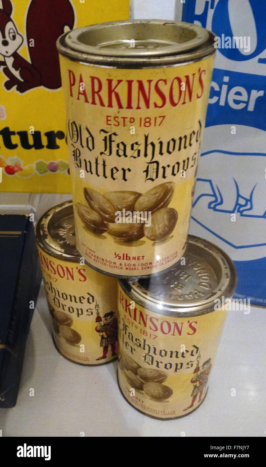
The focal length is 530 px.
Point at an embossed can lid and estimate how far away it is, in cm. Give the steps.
Location: (136, 40)
Edge pixels: (57, 43), (214, 39)
Span in pixels = √((214 - 57)² + (43 - 39)²) = 157 px
Actual span ≈ 7.6 cm
Depth = focal length · actual span / span in pixels = 530 · 7.6 / 157 = 25.7 cm
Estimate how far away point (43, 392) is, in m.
0.340
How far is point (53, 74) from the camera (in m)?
0.361
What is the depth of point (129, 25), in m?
0.266
